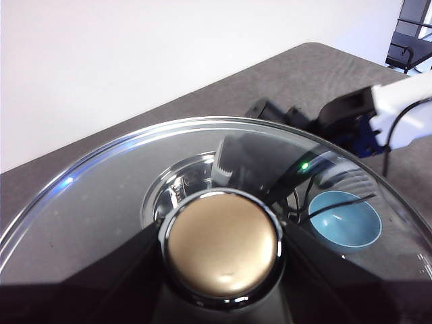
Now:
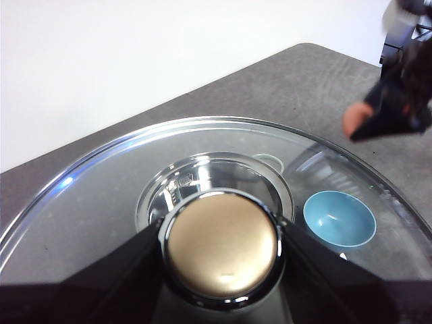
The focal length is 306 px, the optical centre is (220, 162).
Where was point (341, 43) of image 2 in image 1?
[347, 42]
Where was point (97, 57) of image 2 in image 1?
[103, 57]
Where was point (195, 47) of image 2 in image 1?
[200, 47]
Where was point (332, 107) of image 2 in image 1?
hidden
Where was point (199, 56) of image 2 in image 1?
[204, 55]
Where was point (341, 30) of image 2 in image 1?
[347, 29]
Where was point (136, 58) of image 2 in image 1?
[141, 57]
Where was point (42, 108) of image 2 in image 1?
[49, 107]
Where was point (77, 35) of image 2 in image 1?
[84, 35]
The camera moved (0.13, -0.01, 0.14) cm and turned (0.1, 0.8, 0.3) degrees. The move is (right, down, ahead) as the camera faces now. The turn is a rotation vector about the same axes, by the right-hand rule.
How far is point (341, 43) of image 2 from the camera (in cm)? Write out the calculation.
In image 1: (347, 42)
Lens distortion: small
Corrected for the turn = (347, 42) rotated by (-0.1, -0.8, -0.3) degrees = (341, 43)
Shift in x = 341 − 341 = 0 px, too small to triangulate
Estimated depth ≈ 138.5 cm
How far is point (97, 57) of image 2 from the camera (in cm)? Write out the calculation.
In image 1: (103, 57)
Lens distortion: small
Corrected for the turn = (103, 57) rotated by (-0.1, -0.8, -0.3) degrees = (98, 58)
Shift in x = 98 − 97 = 1 px, too small to triangulate
Estimated depth ≈ 76.5 cm
